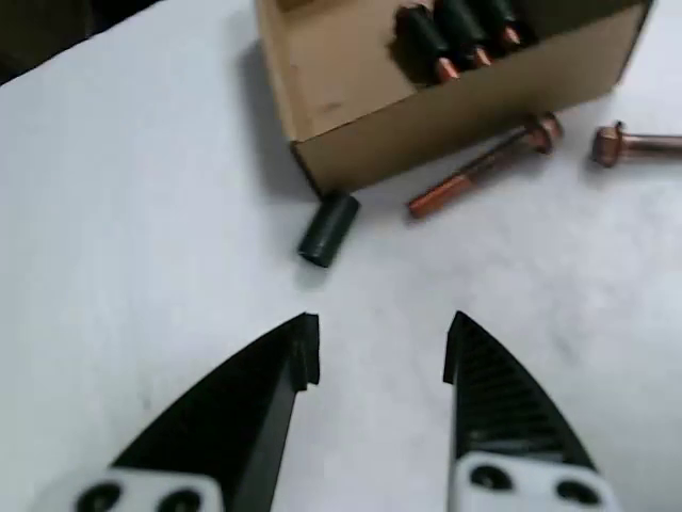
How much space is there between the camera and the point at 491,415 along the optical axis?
9.3 cm

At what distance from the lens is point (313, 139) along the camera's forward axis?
20.4 centimetres

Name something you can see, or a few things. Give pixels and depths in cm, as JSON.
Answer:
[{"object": "bolts", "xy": [486, 166], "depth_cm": 21.8}, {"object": "loose black sleeve", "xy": [328, 228], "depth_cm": 22.2}, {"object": "box", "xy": [427, 116], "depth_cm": 21.3}]

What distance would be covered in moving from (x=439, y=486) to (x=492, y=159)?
5.46 inches

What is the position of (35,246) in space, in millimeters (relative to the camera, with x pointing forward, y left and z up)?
(292, 184, 6)

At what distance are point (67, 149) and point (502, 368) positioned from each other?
0.318 meters

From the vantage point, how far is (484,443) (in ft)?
0.276

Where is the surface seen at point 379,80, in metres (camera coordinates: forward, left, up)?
(0.264, -0.021, 0.096)

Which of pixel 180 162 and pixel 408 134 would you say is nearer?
pixel 408 134

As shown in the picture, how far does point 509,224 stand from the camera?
21.5 cm

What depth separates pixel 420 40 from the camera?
9.78 inches

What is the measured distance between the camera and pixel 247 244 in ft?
0.820

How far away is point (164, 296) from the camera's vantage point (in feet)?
0.826

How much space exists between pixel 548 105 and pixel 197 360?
0.668ft

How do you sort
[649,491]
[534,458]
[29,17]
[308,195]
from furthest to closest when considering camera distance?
[29,17]
[308,195]
[649,491]
[534,458]

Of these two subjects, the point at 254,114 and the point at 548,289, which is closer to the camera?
the point at 548,289

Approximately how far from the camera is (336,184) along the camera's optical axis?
0.773 feet
